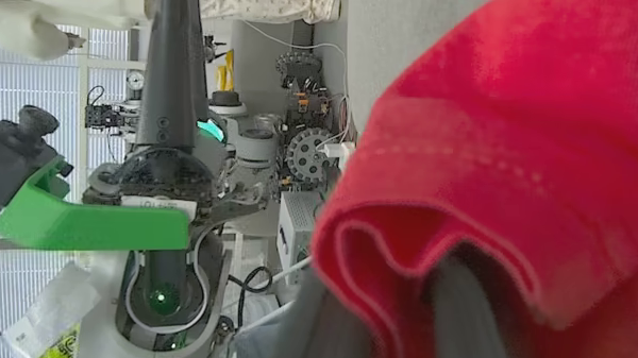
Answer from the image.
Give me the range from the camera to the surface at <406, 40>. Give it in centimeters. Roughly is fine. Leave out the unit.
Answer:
37
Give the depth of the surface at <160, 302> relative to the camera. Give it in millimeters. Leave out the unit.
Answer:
310
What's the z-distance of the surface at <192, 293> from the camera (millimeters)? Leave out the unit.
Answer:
315
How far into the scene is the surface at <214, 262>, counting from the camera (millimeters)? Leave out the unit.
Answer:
312
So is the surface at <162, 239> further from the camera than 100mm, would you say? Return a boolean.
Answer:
True
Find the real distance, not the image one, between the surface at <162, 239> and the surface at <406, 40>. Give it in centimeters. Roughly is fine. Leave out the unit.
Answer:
22
